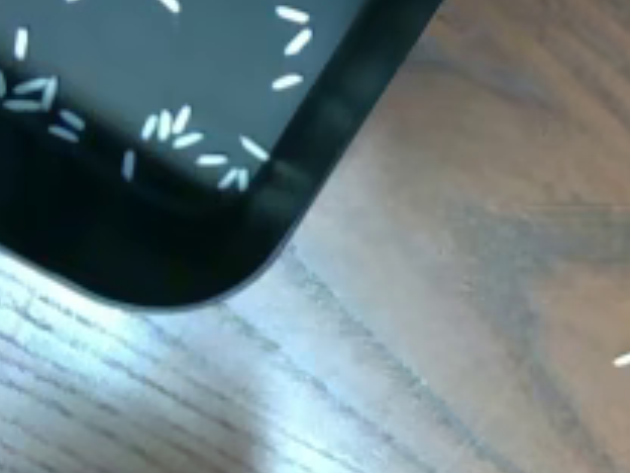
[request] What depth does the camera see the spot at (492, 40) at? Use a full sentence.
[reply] The range from the camera to the spot at (492, 40) is 21.2 cm.
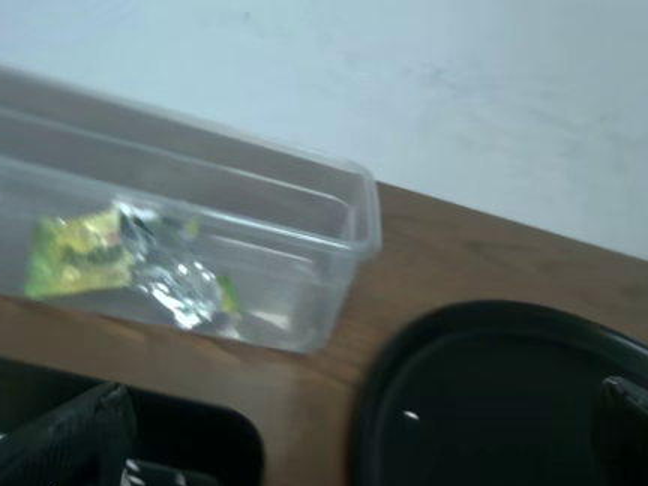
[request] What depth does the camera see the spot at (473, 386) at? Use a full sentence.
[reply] The range from the camera to the spot at (473, 386) is 34.7 cm.
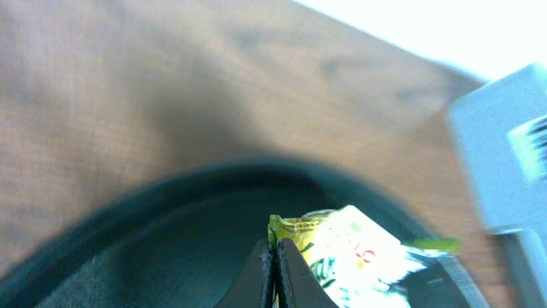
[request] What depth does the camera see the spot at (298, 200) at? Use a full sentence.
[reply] The range from the camera to the spot at (298, 200) is 21.1 cm.
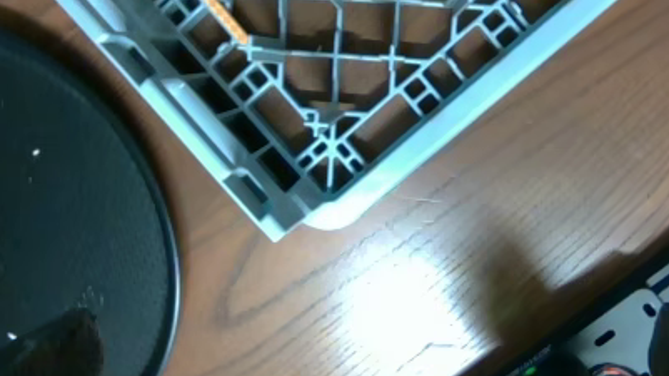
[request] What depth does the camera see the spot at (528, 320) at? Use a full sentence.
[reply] The range from the camera to the spot at (528, 320) is 39.6 cm.
